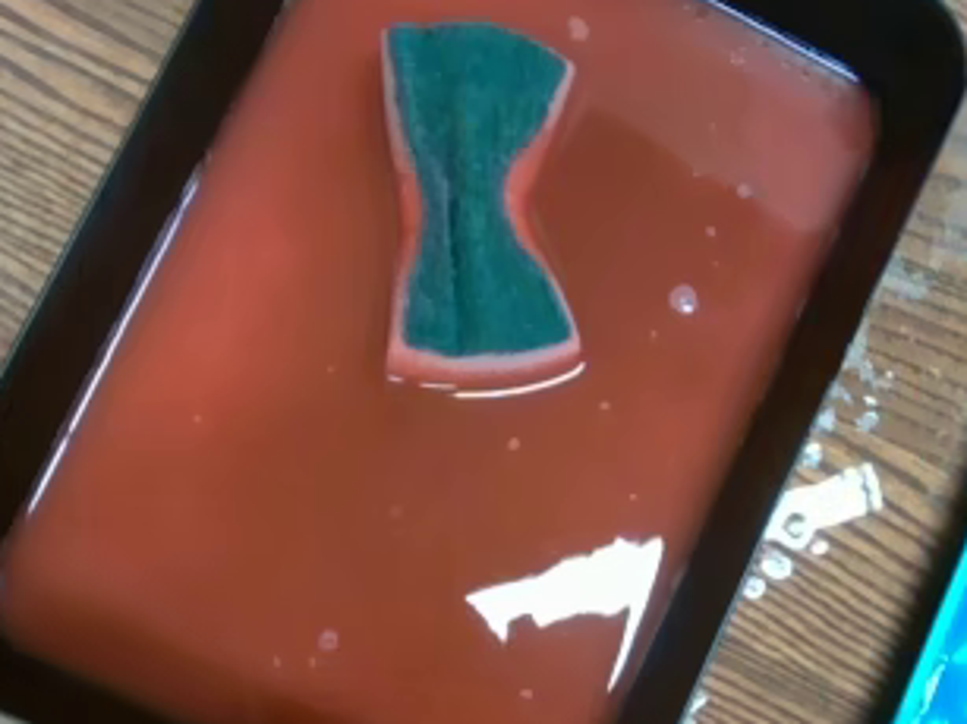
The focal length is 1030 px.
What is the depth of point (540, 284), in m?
0.27
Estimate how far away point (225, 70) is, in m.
0.27
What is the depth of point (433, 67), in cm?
26.6
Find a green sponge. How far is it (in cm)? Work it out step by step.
Position in the image: (477, 206)
Endpoints: (479, 26), (483, 388)
Span in pixels = √((483 - 479)² + (388 - 26)²) = 362 px
Physical span ≈ 9.4 cm
Depth = focal length × physical span / span in pixels = 1030 × 9.4 / 362 = 26.7 cm
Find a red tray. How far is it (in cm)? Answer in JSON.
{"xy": [237, 546], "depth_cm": 28.0}
